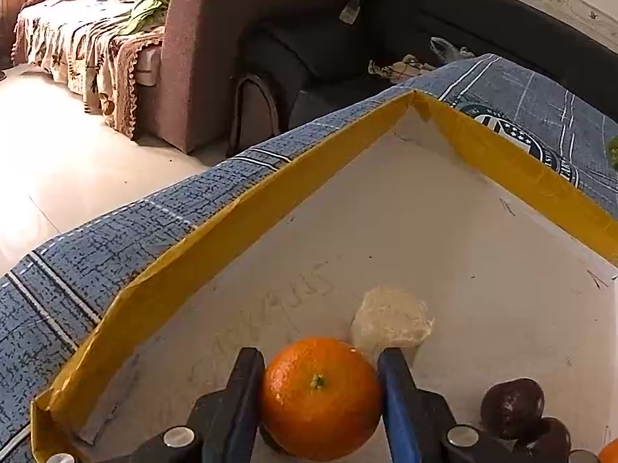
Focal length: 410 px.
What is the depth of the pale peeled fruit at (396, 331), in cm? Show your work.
Actual span: about 2.8 cm
Edge pixels: (360, 303), (417, 348)
Span in the image = sqrt((417 - 360)^2 + (348 - 303)^2) = 73 px
Depth = focal length * actual span / span in the image = 410 * 2.8 / 73 = 15.7 cm
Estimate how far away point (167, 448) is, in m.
0.074
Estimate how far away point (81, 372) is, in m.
0.100
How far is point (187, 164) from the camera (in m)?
1.426
